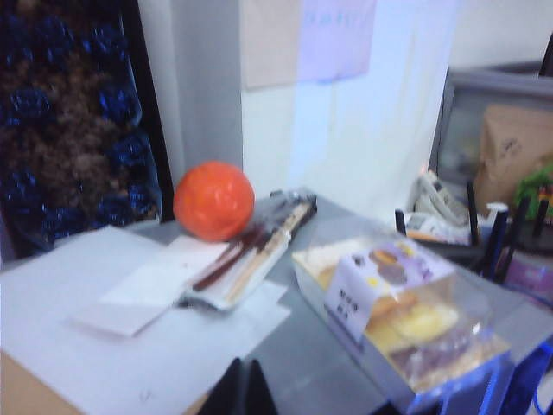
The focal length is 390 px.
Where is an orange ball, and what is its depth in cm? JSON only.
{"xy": [213, 199], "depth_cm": 35.0}
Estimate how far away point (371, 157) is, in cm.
85.7
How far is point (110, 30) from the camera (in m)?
0.52
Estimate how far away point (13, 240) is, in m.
0.46
